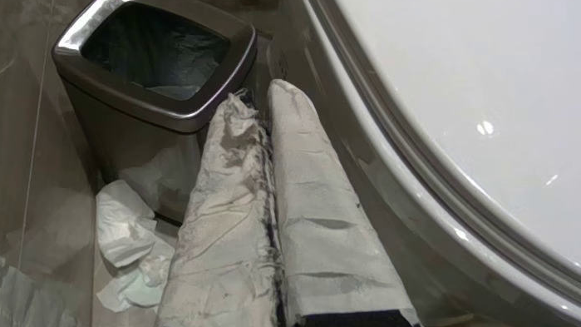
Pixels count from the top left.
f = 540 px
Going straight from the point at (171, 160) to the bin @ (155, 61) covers 17.4 centimeters.
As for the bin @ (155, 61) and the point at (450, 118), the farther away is the bin @ (155, 61).
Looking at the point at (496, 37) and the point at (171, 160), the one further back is the point at (171, 160).
